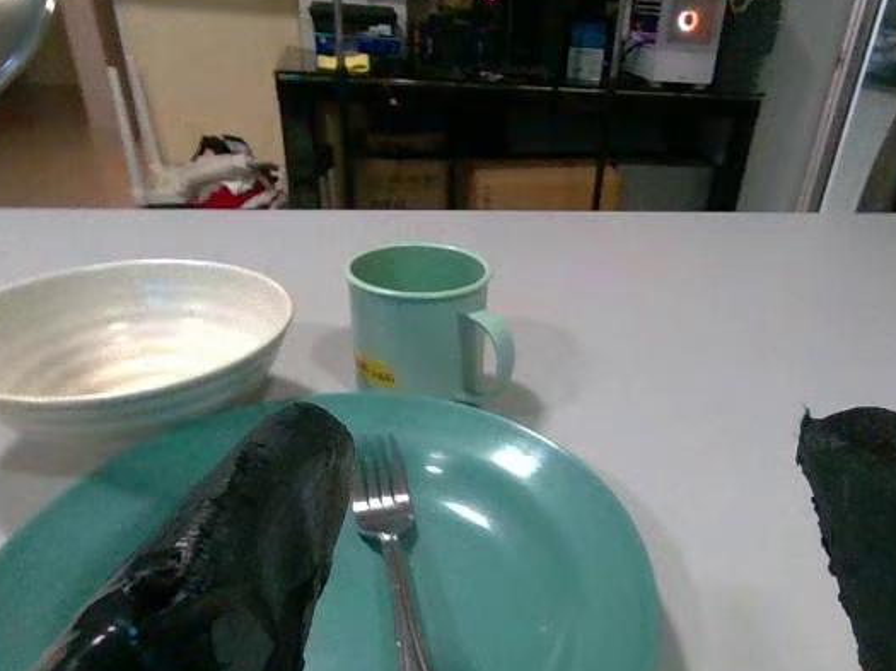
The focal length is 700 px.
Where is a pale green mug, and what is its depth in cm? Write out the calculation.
Position in the image: (422, 320)
Edge pixels: (354, 331), (498, 317)
Apparent size = √((498 − 354)² + (331 − 317)²) = 145 px
Actual size ≈ 7.5 cm
Depth = focal length × actual size ÷ apparent size = 700 × 7.5 ÷ 145 = 36.2 cm
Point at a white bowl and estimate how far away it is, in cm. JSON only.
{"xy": [115, 349], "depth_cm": 36.5}
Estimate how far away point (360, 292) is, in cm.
34.1
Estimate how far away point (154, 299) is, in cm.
37.5
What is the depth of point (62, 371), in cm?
34.8
